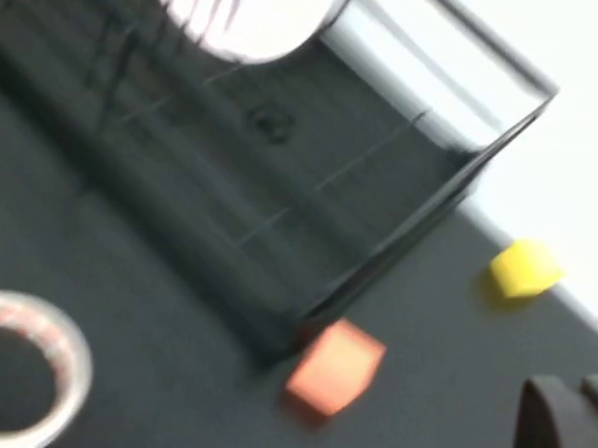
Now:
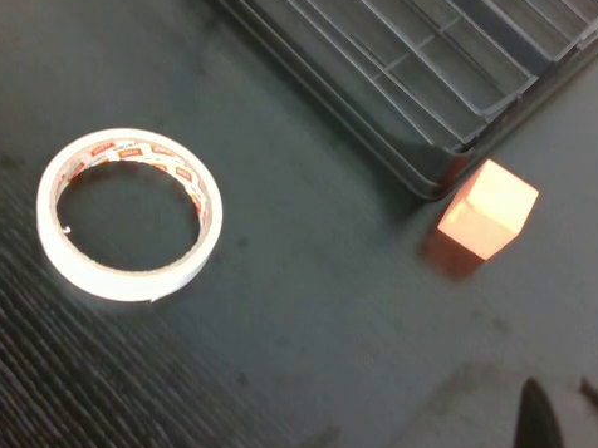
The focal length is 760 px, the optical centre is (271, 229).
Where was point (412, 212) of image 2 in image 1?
[268, 369]
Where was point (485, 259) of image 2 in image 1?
[330, 415]
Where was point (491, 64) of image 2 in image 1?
[340, 231]
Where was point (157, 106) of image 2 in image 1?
[28, 268]
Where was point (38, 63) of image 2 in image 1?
out of view
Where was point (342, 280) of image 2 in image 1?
[199, 437]
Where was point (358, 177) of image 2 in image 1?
[218, 336]
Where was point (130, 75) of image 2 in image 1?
[3, 239]
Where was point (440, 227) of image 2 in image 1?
[292, 383]
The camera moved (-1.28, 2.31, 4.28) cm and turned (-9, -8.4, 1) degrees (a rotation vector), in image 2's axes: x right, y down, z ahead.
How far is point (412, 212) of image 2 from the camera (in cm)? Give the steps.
Same point in image 1: (268, 369)
Lens distortion: small
Without the rotation = (268, 369) rotated by (9, 8.4, -1) degrees = (381, 248)
Shift in y = 248 - 212 = 36 px
Pixels from centre = 248 - 229 = 19 px
Depth = (focal length × move down - pixels from centre × move ahead) / shift = (760 × 2.31 - 19 × 4.28) / 36 = (1755.6 - 81.32) / 36 = 1674.28 / 36 = 46.5 cm
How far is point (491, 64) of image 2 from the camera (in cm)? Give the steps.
Same point in image 1: (340, 231)
Lens distortion: small
Without the rotation = (340, 231) rotated by (9, 8.4, -1) degrees = (455, 107)
Shift in y = 107 - 64 = 43 px
Pixels from centre = 107 - 229 = -122 px
Depth = (focal length × move down - pixels from centre × move ahead) / shift = (760 × 2.31 - (-122) × 4.28) / 43 = (1755.6 - (-522.16)) / 43 = 2277.76 / 43 = 53.0 cm
